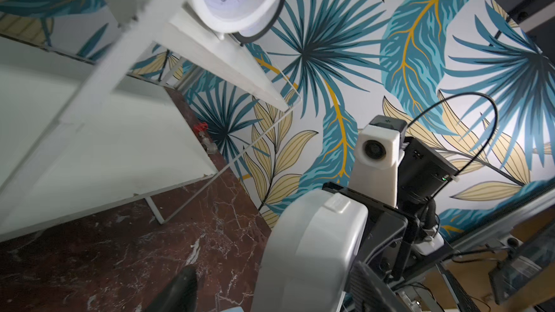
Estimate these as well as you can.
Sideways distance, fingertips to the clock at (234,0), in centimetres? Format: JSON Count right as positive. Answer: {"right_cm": -3.0}
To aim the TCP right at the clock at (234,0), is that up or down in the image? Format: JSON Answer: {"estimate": "up"}
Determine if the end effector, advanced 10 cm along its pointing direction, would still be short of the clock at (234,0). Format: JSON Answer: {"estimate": true}
